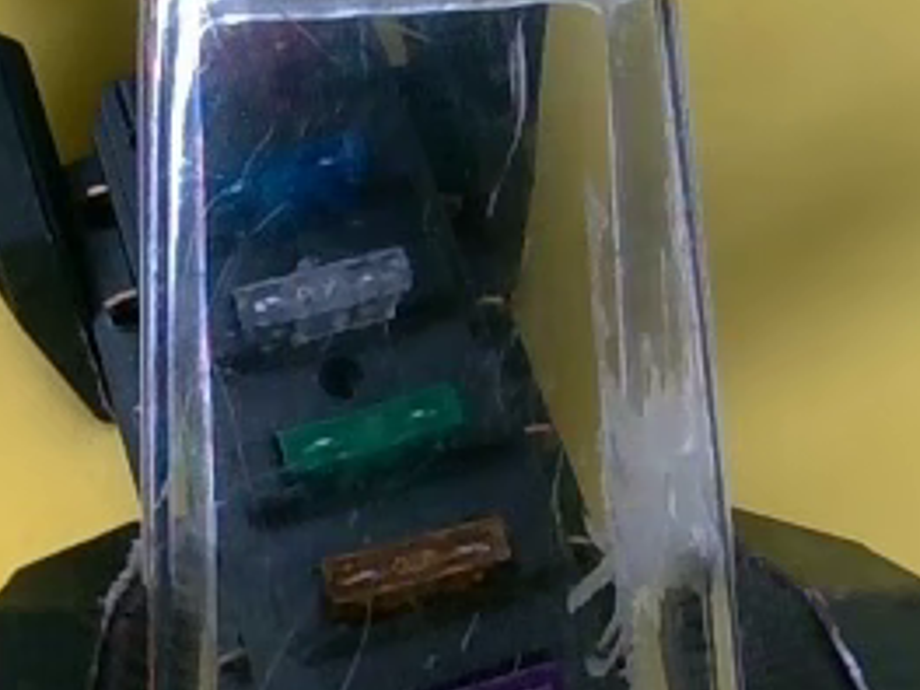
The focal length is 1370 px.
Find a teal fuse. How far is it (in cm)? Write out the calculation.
Location: (425, 418)
Edge pixels: (283, 465), (464, 410)
Size in the image = sqrt((464 - 283)**2 + (465 - 410)**2) = 189 px
Actual size ~ 1.6 cm
Depth = focal length * actual size / size in the image = 1370 * 1.6 / 189 = 11.6 cm
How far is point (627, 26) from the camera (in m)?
0.100
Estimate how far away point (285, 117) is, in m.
0.108
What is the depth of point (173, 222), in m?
0.097
